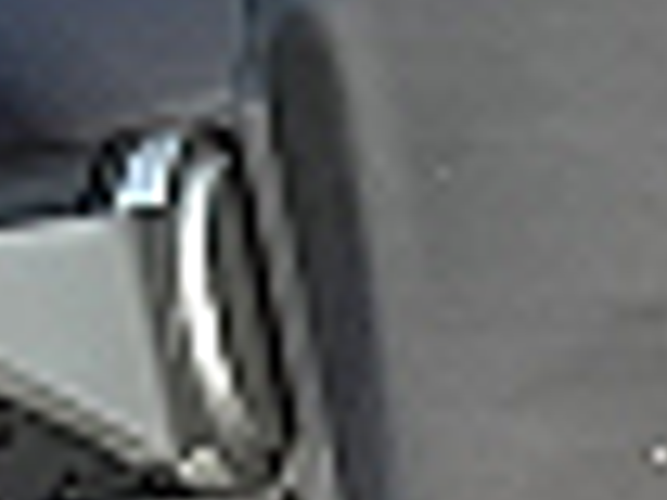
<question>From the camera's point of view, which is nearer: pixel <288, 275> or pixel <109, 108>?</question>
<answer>pixel <288, 275></answer>
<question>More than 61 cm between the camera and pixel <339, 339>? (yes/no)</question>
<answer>no</answer>
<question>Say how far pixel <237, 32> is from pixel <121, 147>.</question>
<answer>10.3 cm</answer>
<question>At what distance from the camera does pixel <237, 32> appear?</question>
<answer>43.7 cm</answer>
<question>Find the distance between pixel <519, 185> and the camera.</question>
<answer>39.3 cm</answer>
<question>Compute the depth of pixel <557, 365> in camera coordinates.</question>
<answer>38.8 cm</answer>
